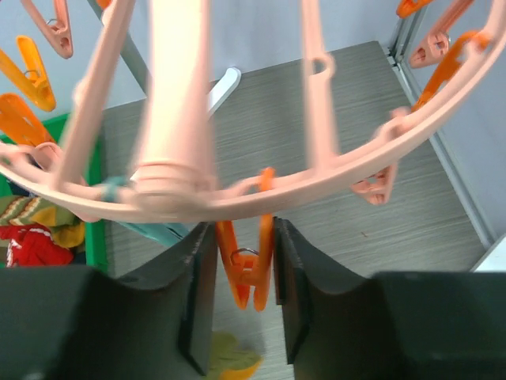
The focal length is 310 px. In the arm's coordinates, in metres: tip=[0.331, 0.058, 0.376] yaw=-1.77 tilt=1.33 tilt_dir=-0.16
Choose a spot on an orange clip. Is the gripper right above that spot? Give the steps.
Orange clip: at (243, 269)
Going straight down, the gripper lands at: (291, 304)
Offset right in the image ≈ -0.001 m
Offset up in the image ≈ -0.022 m (as if seen from straight overhead; perspective puts the point's pixel above the landing spot)
Image right, in the arm's axes = (cos(yaw), sin(yaw)) = (cos(-1.77), sin(-1.77)) = (-0.198, -0.980)
Image up, in the arm's axes = (-sin(yaw), cos(yaw)) = (0.980, -0.198)
Move = offset right · image right + offset up · image up = -0.001 · (-0.198, -0.980) + (-0.022) · (0.980, -0.198) = (-0.021, 0.005) m
New position = tip + move = (0.331, 0.058) + (-0.021, 0.005) = (0.310, 0.063) m
Length of the move = √((-0.021)² + 0.005²) = 0.022 m
Lined up (within 0.02 m)? 0.022 ≥ 0.02, so no
